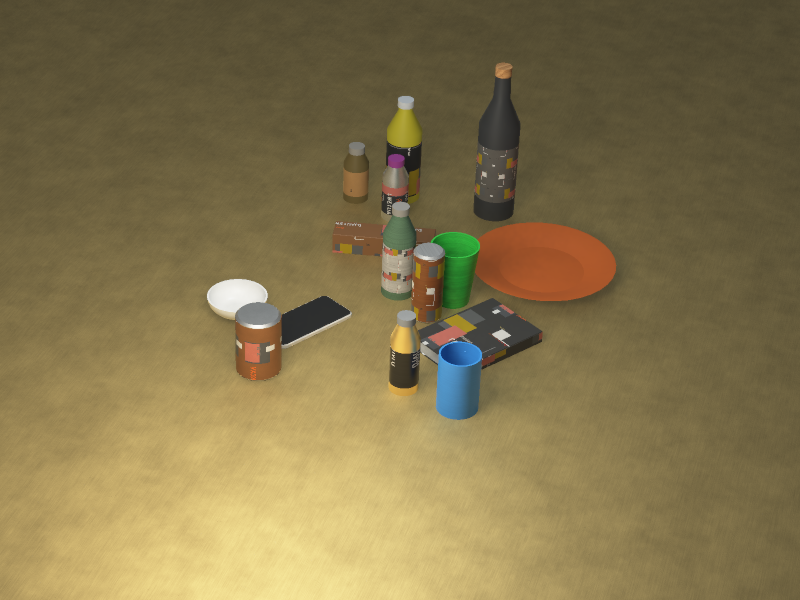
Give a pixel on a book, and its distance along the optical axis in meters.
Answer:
(482, 332), 3.094 meters

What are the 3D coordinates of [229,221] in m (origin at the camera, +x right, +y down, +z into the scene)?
(-0.315, -0.145, 3.405)

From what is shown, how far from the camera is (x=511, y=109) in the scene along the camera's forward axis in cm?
333.8

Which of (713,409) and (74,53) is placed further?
(74,53)

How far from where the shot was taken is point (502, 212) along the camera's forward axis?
343.2 cm

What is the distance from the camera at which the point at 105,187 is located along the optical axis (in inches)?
137.49

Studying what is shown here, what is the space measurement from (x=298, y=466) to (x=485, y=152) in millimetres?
824

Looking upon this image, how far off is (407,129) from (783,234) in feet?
2.39

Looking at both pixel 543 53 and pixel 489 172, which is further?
pixel 543 53

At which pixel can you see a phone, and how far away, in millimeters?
(311, 320), 3129 millimeters

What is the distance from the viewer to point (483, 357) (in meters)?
3.03

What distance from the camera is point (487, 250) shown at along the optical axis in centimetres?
332.7

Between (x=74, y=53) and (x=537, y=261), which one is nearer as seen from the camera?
(x=537, y=261)

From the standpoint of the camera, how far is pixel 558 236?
3.38 meters

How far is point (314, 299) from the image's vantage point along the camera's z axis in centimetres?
318.3

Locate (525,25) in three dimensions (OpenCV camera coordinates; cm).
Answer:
(28.3, -61.9, 416.1)

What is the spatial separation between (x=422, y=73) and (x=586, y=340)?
1022mm

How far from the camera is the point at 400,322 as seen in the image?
9.543ft

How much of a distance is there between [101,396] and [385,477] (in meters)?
0.49
